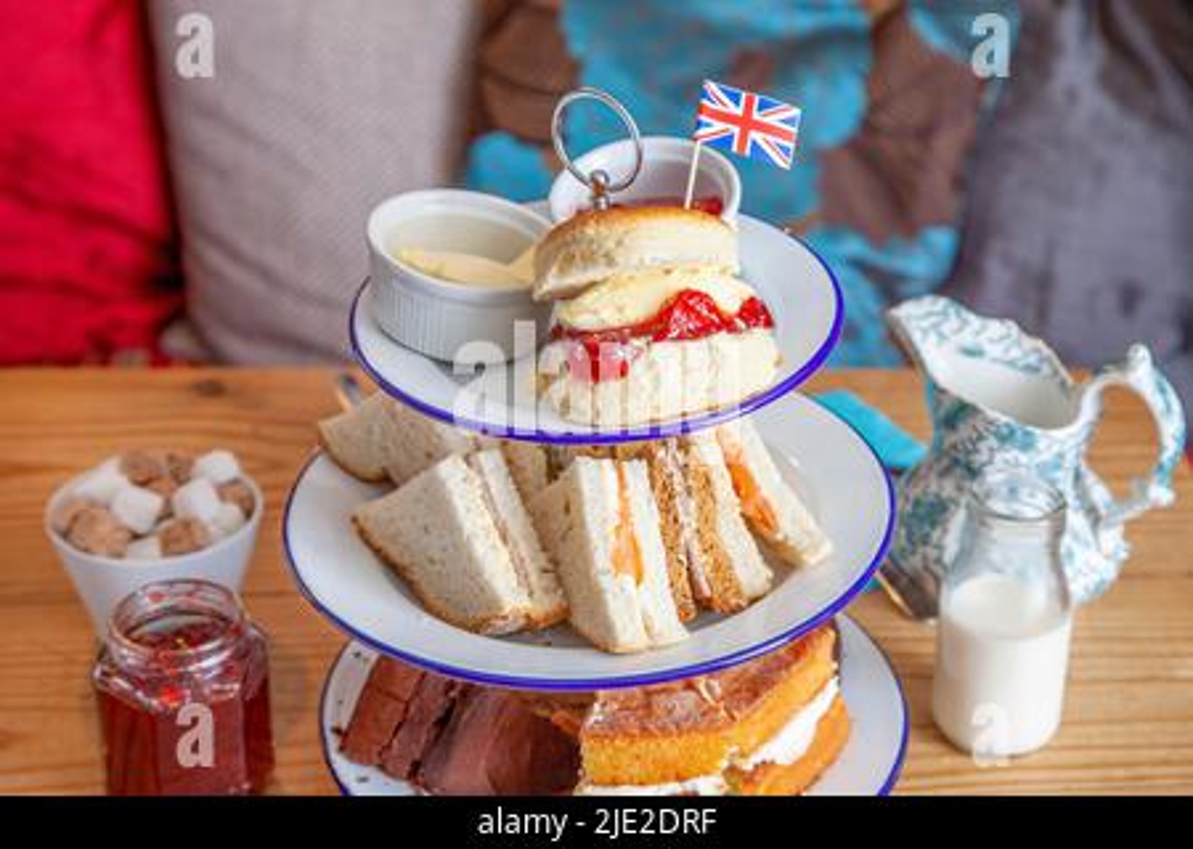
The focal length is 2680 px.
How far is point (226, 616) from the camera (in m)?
1.15
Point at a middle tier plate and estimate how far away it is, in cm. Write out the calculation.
Position in the image: (560, 651)
Endpoints: (316, 603), (889, 539)
Size in pixels = √((889 − 316)² + (603 − 539)²) = 577 px
True size ≈ 23.0 cm
Distance from the camera = focal length × true size / size in pixels = 2680 × 23.0 / 577 = 106.8 cm
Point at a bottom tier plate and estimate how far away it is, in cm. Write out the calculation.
Position in the image: (844, 776)
Endpoints: (324, 722), (908, 717)
Size in pixels = √((908 − 324)² + (722 − 717)²) = 584 px
True size ≈ 25.3 cm
Distance from the camera = focal length × true size / size in pixels = 2680 × 25.3 / 584 = 116.1 cm
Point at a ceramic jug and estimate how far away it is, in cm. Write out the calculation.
Position in the image: (1016, 433)
Endpoints: (889, 322), (1170, 502)
Size in pixels = √((1170 − 889)² + (502 − 322)²) = 334 px
True size ≈ 15.5 cm
Distance from the camera = focal length × true size / size in pixels = 2680 × 15.5 / 334 = 124.4 cm
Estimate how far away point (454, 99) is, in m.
1.66
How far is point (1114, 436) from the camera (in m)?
1.42
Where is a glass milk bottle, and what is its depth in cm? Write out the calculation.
Position in the image: (1003, 622)
Endpoints: (992, 757), (1016, 473)
Size in pixels = √((1016 − 992)² + (757 − 473)²) = 285 px
True size ≈ 12.5 cm
Distance from the camera = focal length × true size / size in pixels = 2680 × 12.5 / 285 = 117.5 cm
